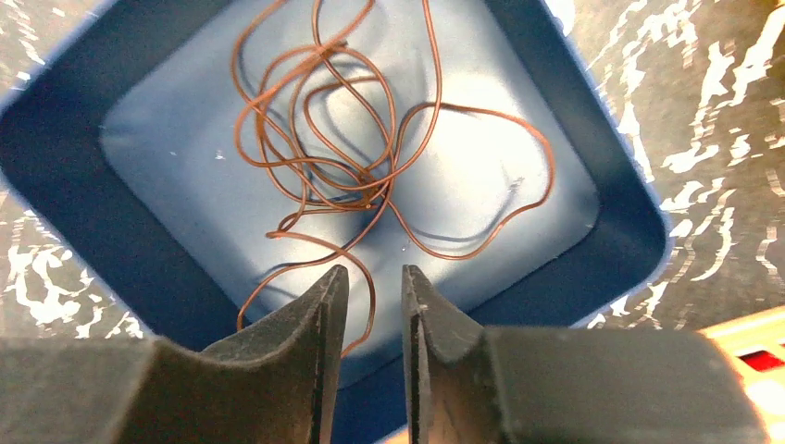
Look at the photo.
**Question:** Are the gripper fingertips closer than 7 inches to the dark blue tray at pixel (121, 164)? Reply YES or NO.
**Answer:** YES

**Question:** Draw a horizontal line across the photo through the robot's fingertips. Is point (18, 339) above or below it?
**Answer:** below

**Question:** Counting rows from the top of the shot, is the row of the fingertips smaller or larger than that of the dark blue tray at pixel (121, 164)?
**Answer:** larger

